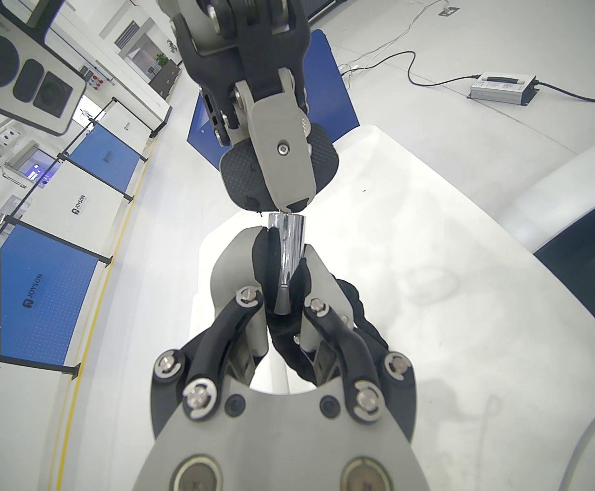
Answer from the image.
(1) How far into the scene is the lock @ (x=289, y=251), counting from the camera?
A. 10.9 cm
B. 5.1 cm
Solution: A.
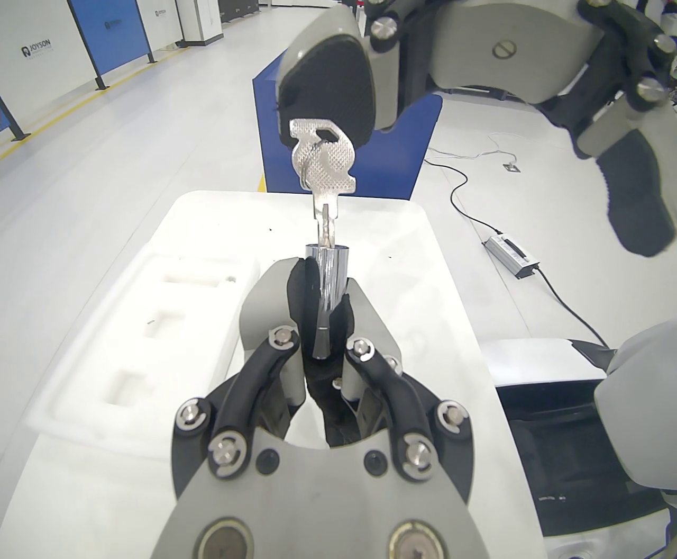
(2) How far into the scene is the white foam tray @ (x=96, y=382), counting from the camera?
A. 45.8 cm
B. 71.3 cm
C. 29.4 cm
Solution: C.
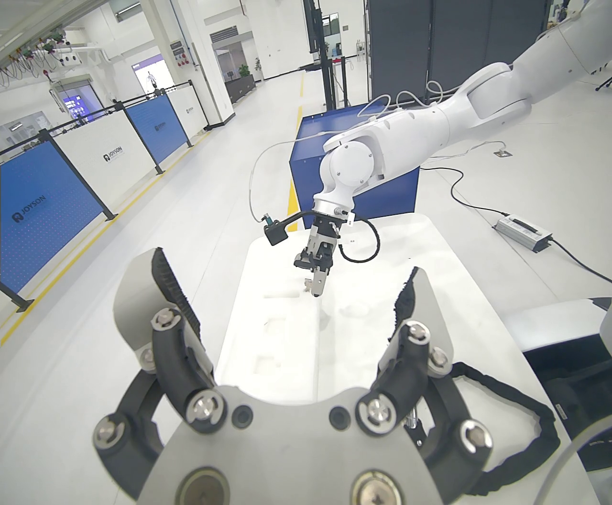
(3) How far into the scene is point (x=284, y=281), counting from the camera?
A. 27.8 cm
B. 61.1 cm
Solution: B.
